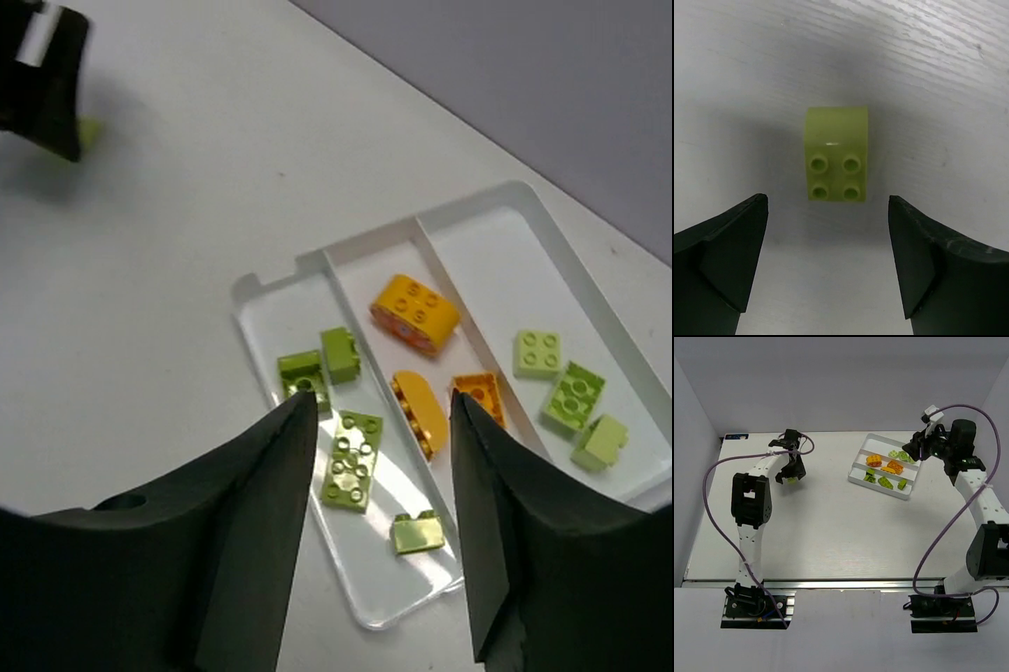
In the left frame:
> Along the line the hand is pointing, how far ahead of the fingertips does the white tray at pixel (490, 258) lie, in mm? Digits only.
273
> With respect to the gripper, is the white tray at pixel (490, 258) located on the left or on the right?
right
